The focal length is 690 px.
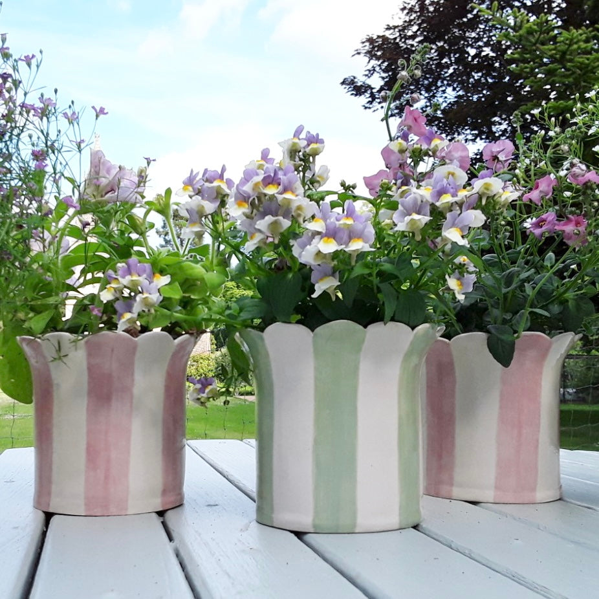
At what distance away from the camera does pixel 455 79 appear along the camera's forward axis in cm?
585

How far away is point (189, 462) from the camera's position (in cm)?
97

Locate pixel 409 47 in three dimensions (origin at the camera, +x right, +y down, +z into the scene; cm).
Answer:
(97, -222, 609)

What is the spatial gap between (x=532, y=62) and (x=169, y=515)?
4.26 m

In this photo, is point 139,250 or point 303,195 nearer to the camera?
point 303,195

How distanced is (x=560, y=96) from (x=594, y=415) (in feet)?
6.86

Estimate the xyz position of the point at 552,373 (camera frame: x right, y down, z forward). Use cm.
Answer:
(27, 8, 75)

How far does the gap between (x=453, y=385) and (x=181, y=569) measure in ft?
1.22

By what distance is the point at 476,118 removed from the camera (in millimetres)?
5246

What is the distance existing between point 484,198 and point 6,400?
3756 mm

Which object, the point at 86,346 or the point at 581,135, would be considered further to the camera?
the point at 581,135

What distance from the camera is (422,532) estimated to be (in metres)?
0.61

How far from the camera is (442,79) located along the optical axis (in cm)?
598

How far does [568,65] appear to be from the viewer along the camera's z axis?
148 inches

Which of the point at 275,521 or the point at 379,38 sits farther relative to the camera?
the point at 379,38

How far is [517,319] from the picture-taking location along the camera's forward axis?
2.43 ft

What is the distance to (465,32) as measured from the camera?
6.05m

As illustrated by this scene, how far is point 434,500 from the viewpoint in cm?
74

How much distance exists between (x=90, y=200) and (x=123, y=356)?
0.50ft

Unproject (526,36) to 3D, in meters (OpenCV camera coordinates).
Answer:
(1.28, -1.48, 3.90)

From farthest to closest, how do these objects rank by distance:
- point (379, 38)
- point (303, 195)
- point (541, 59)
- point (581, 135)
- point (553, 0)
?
point (379, 38) → point (553, 0) → point (541, 59) → point (581, 135) → point (303, 195)

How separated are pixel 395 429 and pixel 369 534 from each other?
0.09 m

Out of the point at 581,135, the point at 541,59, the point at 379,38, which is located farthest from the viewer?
the point at 379,38
